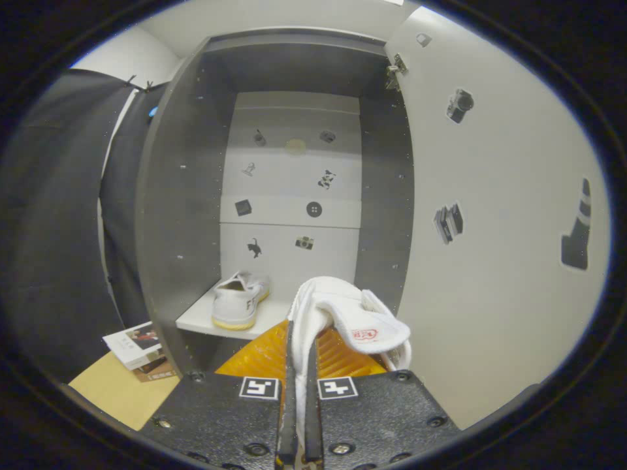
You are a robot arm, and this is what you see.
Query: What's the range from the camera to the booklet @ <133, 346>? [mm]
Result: 333 mm
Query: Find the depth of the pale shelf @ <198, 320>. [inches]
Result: 10.8 in
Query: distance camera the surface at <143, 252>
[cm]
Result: 20.0 cm
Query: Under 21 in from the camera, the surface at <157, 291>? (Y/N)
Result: Y
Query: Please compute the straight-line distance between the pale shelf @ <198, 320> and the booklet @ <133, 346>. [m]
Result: 0.351 m
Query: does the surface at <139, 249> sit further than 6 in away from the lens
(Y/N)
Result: Y
